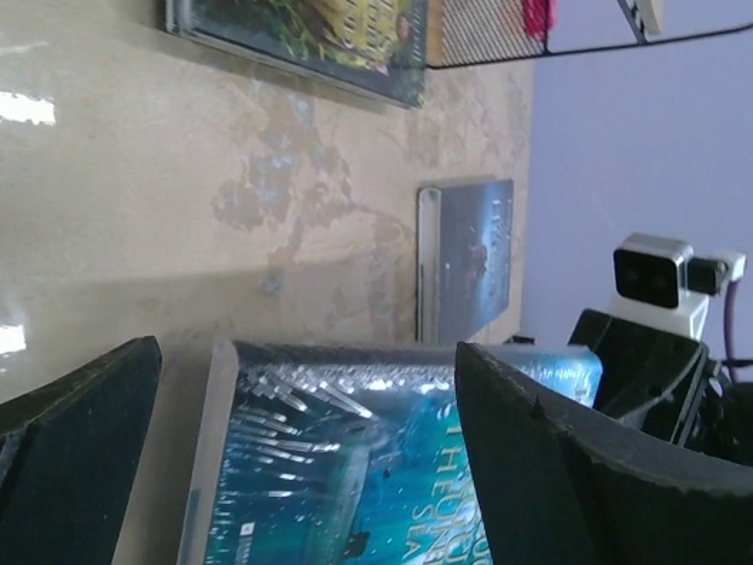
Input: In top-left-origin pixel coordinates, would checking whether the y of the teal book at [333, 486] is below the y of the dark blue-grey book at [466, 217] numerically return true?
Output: no
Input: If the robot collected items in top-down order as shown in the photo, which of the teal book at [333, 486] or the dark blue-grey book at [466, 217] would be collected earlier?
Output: the dark blue-grey book
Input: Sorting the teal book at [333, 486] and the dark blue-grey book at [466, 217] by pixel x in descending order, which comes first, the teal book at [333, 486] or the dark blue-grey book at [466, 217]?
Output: the dark blue-grey book
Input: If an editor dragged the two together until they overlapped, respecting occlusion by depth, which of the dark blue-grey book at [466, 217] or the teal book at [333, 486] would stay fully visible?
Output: the teal book
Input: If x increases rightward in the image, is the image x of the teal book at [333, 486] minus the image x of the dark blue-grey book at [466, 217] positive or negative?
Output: negative
